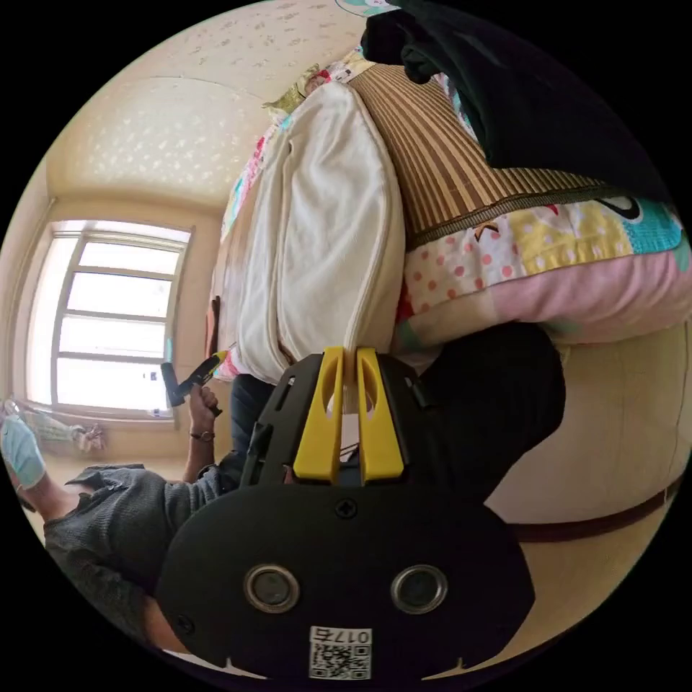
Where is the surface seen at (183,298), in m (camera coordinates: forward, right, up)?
(1.605, -1.642, 0.549)

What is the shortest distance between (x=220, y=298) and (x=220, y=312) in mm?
98

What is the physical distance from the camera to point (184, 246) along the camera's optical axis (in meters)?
1.623

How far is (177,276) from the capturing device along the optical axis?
5.209 feet

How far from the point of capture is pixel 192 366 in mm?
1619

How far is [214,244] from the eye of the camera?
180.0 centimetres

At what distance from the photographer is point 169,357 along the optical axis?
1514 millimetres

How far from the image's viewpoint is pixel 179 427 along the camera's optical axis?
1.451 meters

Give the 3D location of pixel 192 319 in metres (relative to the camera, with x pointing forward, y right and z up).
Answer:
(1.658, -1.537, 0.327)

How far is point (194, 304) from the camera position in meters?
1.678

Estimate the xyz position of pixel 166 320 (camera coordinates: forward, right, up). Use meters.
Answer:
(1.545, -1.808, 0.323)

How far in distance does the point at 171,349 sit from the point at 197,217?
5.031 ft

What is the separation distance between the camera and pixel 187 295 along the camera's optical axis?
163.5cm

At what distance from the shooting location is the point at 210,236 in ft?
5.785
